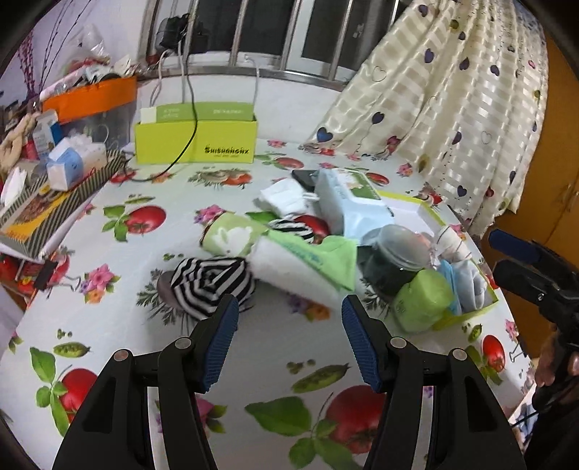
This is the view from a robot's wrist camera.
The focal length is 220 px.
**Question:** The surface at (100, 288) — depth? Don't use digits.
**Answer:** eighteen centimetres

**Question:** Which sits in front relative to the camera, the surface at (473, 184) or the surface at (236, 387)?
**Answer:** the surface at (236, 387)

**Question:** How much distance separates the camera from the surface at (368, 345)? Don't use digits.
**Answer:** eight centimetres

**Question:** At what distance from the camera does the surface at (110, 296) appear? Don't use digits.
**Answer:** eighteen centimetres

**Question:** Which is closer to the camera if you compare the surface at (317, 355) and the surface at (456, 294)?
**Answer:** the surface at (317, 355)

